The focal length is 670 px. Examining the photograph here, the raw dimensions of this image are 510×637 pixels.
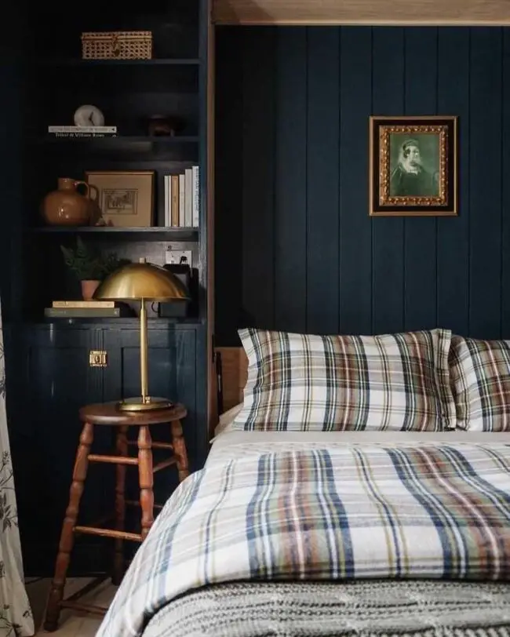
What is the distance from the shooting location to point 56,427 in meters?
2.53

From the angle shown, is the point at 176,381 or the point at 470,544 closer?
the point at 470,544

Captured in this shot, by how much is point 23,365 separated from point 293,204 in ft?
4.29

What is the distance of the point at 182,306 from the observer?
2.65 meters

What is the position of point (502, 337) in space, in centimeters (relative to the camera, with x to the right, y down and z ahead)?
(108, 8, 291)

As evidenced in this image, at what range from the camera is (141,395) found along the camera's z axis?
2447 millimetres

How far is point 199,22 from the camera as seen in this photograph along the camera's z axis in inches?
102

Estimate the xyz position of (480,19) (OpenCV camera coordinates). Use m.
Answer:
(0.97, -1.29, 2.88)

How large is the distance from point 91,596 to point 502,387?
65.6 inches

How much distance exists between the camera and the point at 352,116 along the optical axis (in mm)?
2912

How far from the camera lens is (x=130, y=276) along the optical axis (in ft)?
7.34

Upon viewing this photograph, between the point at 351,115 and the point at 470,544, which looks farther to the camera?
the point at 351,115

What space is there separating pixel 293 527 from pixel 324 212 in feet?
6.74

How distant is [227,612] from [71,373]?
1769 millimetres

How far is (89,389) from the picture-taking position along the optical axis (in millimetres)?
2525

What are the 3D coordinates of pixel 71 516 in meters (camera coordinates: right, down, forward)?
(-0.60, 0.64, 2.17)

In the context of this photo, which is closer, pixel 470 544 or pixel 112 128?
pixel 470 544

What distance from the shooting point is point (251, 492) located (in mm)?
1256

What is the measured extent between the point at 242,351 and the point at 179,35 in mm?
1373

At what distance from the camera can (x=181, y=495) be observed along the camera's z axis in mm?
1423

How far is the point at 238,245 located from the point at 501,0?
1.47 m
